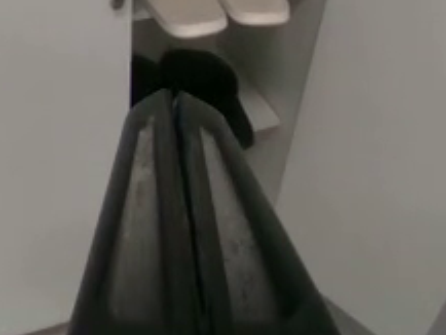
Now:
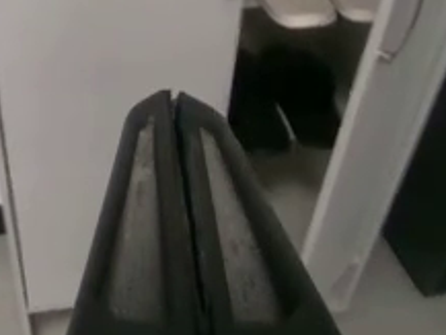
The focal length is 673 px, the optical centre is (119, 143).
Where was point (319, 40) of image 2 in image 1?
[217, 45]
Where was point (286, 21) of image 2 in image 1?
[179, 31]
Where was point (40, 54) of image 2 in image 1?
out of view
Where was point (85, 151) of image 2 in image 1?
out of view
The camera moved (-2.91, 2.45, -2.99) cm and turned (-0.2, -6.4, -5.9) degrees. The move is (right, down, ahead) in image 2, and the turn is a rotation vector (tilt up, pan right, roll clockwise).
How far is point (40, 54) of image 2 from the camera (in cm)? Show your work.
Same point in image 1: out of view, so can't triangulate
Estimated depth ~ 69.9 cm
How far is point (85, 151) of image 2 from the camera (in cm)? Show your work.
Same point in image 1: out of view, so can't triangulate
Estimated depth ~ 81.3 cm
